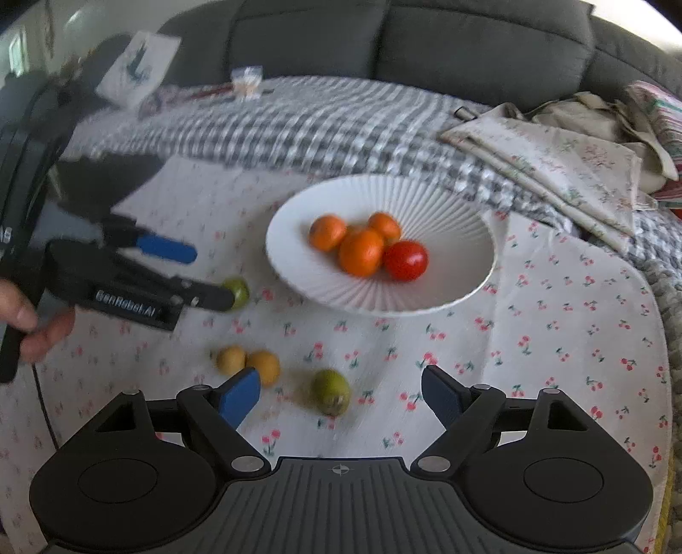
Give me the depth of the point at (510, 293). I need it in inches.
10.9 in from the camera.

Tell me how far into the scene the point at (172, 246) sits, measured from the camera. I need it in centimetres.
About 23.1 cm from the camera.

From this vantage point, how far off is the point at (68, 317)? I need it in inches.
About 5.9 in.

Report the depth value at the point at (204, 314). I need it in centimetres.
Looks like 27.1 cm.

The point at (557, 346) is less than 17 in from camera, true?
Yes.

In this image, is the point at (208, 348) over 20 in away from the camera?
No.

